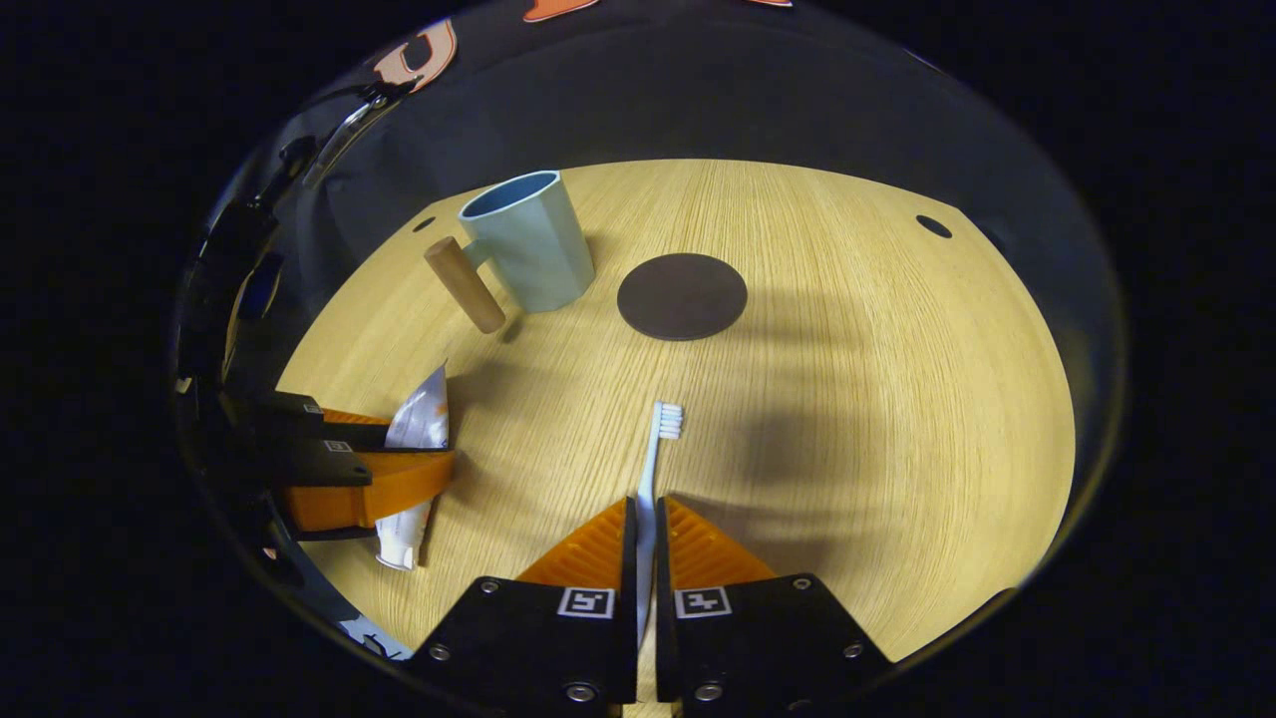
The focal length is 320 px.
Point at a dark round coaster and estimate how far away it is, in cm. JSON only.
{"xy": [684, 295], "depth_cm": 22.0}
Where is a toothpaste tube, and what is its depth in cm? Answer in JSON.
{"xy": [419, 427], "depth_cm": 17.4}
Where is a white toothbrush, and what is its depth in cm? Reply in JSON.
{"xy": [666, 417], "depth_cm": 17.1}
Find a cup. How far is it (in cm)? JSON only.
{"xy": [520, 222], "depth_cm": 17.1}
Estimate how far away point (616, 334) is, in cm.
21.5
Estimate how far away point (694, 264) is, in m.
0.24
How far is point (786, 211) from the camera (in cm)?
27.4
